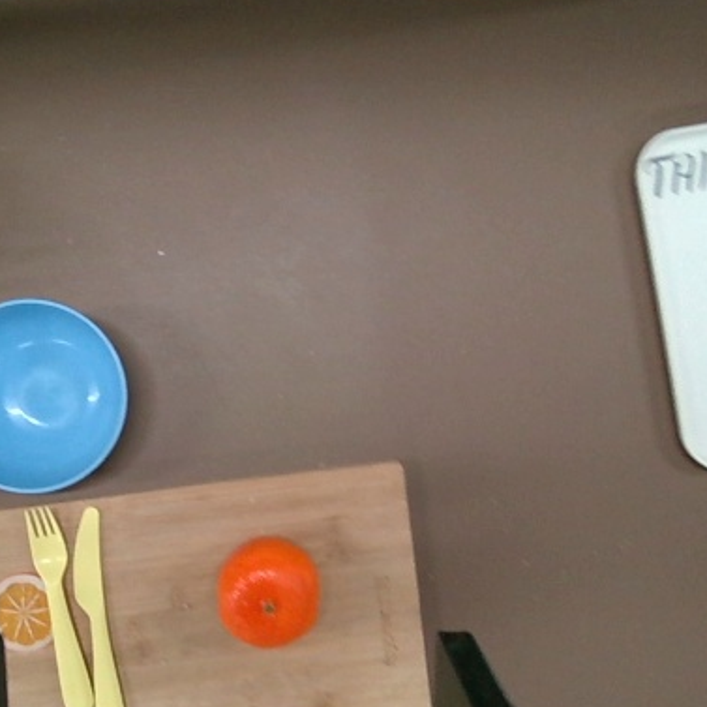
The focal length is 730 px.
1. depth from camera for the orange
Round it.
49 cm.
2. How wide should I open the fingers to get around the orange? Round it.
7 cm.
3. How far off is the orange seen at (x=270, y=591) from the board seen at (x=300, y=704)? Round it.
12 cm.
